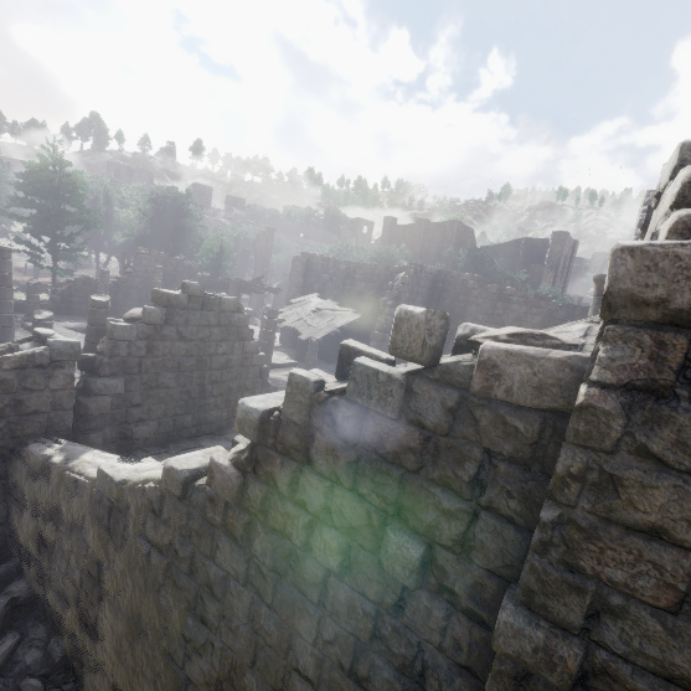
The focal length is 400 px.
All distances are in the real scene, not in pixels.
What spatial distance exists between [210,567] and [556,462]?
4.01 metres

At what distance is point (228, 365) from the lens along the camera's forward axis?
11.8 m

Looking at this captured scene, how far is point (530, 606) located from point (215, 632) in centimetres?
384

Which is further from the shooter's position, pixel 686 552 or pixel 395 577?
pixel 395 577

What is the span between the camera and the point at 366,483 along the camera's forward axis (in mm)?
3317

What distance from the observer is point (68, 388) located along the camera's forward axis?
26.0ft

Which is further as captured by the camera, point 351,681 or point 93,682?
point 93,682

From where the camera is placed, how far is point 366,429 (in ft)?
10.9

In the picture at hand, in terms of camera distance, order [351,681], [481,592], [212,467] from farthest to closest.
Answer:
[212,467], [351,681], [481,592]

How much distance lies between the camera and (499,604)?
2.70 meters

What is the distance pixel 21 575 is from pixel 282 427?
23.3 ft

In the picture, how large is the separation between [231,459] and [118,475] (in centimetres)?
244

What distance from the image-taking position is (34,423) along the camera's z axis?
7578 mm

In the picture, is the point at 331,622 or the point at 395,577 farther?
the point at 331,622

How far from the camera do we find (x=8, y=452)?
7331 millimetres

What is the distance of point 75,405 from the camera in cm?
878

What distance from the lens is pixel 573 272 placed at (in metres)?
71.8

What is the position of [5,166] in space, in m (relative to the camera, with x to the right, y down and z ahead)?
(-41.73, -21.83, 51.03)

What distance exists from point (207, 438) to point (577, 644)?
34.6ft

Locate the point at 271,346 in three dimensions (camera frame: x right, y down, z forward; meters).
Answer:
(-3.21, 0.09, 17.38)

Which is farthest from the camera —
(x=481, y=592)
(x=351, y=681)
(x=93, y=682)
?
(x=93, y=682)

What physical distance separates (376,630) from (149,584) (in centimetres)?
345

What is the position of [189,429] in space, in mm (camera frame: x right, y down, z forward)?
(-4329, 2369, 11088)
